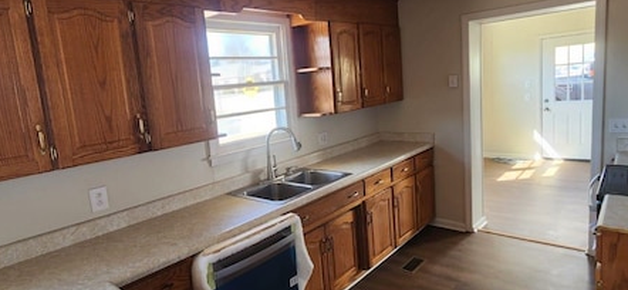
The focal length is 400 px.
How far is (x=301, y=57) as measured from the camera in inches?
120

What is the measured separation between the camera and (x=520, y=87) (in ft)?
20.8

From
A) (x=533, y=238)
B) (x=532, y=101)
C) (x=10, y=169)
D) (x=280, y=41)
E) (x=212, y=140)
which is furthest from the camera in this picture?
(x=532, y=101)

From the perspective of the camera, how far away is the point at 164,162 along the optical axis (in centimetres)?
217

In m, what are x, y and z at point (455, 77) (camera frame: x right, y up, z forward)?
(1.20, 0.58, 3.51)

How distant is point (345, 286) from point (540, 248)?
166 cm

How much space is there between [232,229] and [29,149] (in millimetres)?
900

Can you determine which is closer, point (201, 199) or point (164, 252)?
point (164, 252)

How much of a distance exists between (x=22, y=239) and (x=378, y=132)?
307cm

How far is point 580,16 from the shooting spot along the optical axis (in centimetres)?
565

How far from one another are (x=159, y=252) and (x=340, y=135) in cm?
211

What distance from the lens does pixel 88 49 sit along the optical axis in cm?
160

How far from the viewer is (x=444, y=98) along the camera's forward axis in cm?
361

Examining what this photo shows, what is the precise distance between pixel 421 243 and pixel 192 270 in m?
2.35

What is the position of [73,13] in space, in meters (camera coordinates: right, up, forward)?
(-0.97, 0.53, 1.55)

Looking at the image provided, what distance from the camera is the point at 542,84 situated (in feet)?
20.2

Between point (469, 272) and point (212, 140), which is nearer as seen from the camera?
point (212, 140)

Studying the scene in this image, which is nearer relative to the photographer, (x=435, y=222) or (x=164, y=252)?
(x=164, y=252)

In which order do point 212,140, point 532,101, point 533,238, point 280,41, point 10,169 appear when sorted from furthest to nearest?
point 532,101 > point 533,238 > point 280,41 > point 212,140 > point 10,169

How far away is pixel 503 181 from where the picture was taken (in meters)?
5.27

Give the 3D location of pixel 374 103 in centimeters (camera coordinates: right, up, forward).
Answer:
(50, 35, 340)

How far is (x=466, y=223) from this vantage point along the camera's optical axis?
372 cm

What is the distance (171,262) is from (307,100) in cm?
179
